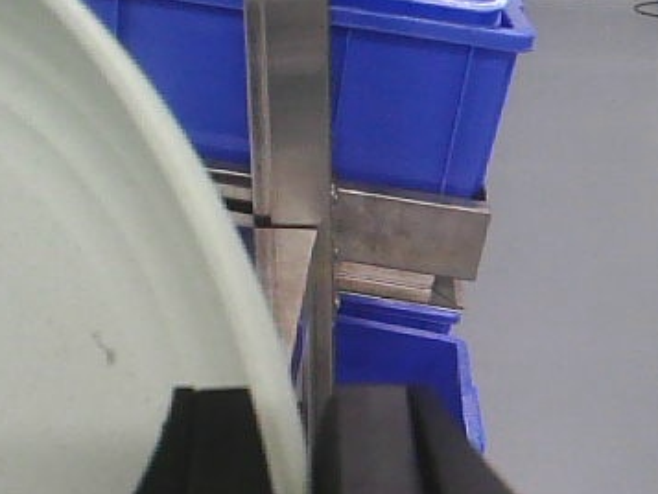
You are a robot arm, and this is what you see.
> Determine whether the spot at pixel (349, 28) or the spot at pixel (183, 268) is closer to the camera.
The spot at pixel (183, 268).
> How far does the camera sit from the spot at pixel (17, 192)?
13.9 cm.
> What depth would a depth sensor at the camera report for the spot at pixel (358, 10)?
68.6 cm.
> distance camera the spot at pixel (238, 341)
11.2 cm.
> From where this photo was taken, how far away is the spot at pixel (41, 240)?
13.9 cm.
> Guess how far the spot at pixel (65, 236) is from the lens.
13.7 cm.
